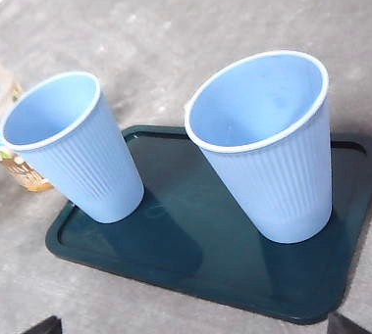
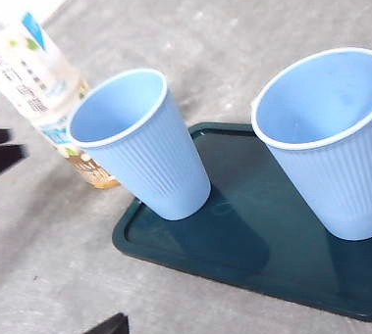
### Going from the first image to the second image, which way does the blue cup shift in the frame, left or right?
right

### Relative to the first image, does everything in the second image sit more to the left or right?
right

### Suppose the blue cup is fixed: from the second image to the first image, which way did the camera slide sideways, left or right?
right

